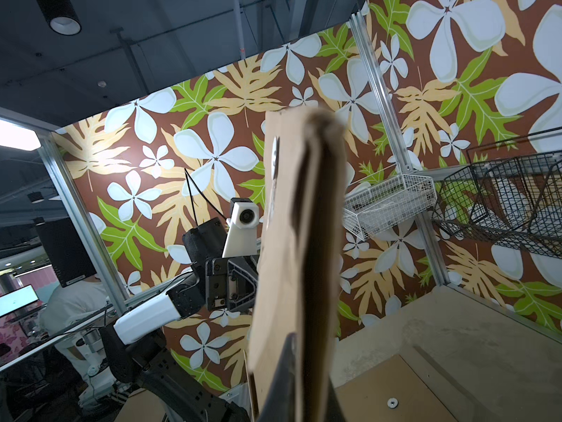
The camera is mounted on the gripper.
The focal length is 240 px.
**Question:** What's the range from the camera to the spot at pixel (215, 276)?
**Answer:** 32.5 centimetres

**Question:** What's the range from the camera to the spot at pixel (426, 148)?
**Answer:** 70.6 centimetres

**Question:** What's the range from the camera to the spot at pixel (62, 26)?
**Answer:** 157.8 centimetres

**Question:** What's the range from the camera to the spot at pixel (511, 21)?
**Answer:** 38.2 centimetres

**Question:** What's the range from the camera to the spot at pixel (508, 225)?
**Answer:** 53.1 centimetres

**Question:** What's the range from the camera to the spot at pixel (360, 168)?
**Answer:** 82.5 centimetres

